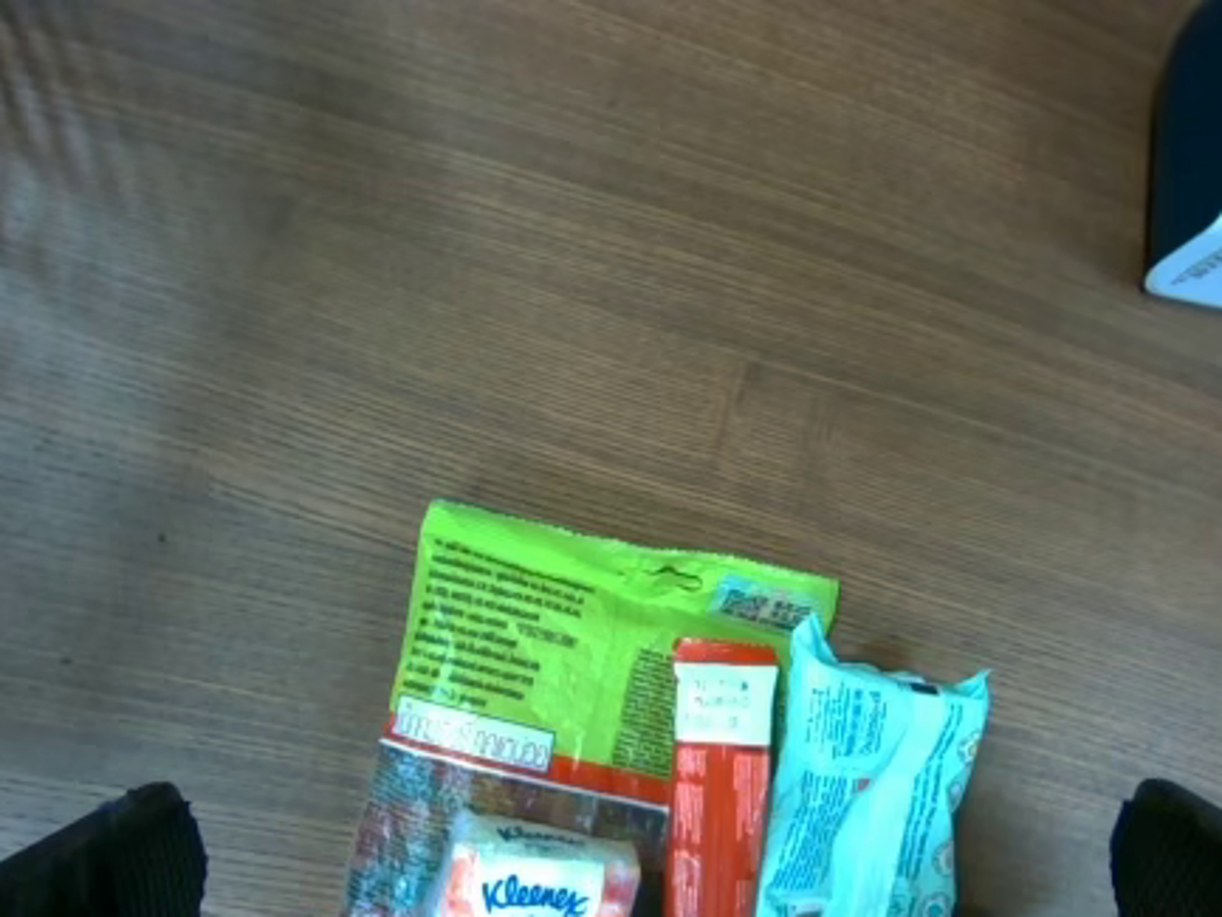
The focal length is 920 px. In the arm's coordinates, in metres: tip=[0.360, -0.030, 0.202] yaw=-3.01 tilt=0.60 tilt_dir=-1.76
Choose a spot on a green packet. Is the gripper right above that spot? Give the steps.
Green packet: pixel (551, 608)
Spot straight below the gripper: (524, 686)
Error right in the picture: about 0.008 m
Error up in the picture: about 0.024 m
Picture right, in the arm's axes = (cos(yaw), sin(yaw)) = (cos(-3.01), sin(-3.01)) = (-0.991, -0.131)
Picture up, in the arm's axes = (-sin(yaw), cos(yaw)) = (0.131, -0.991)
Move = error right * picture right + error up * picture up = 0.008 * (-0.991, -0.131) + 0.024 * (0.131, -0.991) = (-0.005, -0.025) m
Target = tip + move = (0.360, -0.030) + (-0.005, -0.025) = (0.355, -0.055) m
Length of the move = sqrt((-0.005)^2 + (-0.025)^2) = 0.025 m
Lined up (within 0.02 m)? 0.025 >= 0.02, so no
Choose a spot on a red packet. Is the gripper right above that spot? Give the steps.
Red packet: pixel (726, 672)
Spot straight below the gripper: (524, 686)
Error right in the picture: about 0.063 m
Error up in the picture: about 0.004 m
Picture right, in the arm's axes = (cos(yaw), sin(yaw)) = (cos(-3.01), sin(-3.01)) = (-0.991, -0.131)
Picture up, in the arm's axes = (-sin(yaw), cos(yaw)) = (0.131, -0.991)
Move = error right * picture right + error up * picture up = 0.063 * (-0.991, -0.131) + 0.004 * (0.131, -0.991) = (-0.062, -0.012) m
Target = tip + move = (0.360, -0.030) + (-0.062, -0.012) = (0.298, -0.042) m
Length of the move = sqrt((-0.062)^2 + (-0.012)^2) = 0.063 m
Lined up (within 0.02 m)? 0.063 >= 0.02, so no
